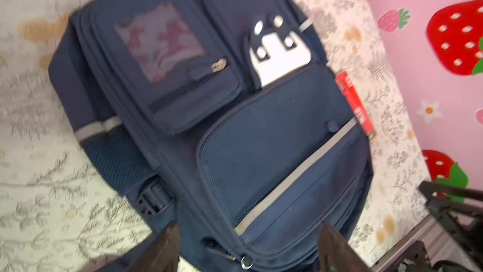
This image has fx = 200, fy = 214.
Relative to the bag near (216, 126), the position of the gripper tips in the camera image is lower.
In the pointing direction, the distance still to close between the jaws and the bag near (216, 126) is 14 centimetres.
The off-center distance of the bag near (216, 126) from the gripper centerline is 3 centimetres to the left.
